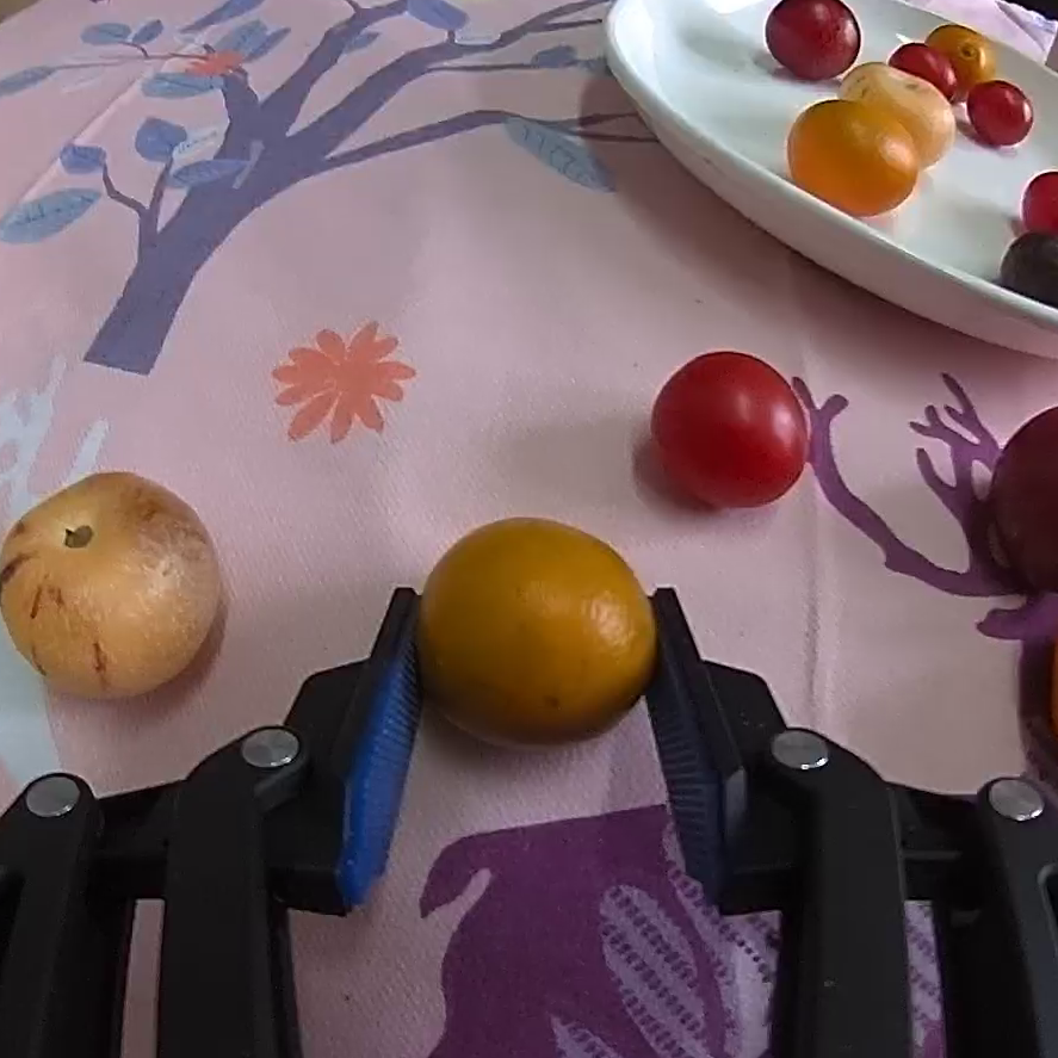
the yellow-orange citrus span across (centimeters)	3.5
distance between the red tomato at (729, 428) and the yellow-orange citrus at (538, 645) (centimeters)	5.7
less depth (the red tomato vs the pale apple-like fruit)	pale apple-like fruit
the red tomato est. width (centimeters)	3.1
